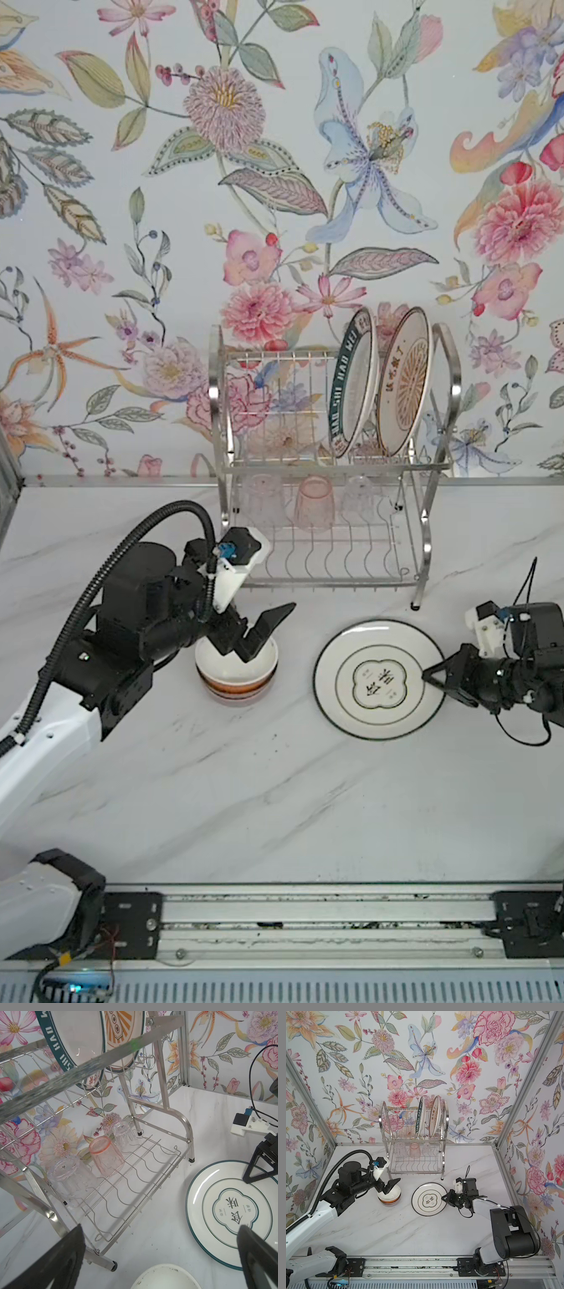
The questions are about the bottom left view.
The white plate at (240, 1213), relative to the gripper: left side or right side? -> right
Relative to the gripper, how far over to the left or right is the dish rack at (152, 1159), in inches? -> 0.9 inches to the left
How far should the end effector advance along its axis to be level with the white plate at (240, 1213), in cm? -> 18.3 centimetres
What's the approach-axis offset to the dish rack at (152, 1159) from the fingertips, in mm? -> 367 millimetres
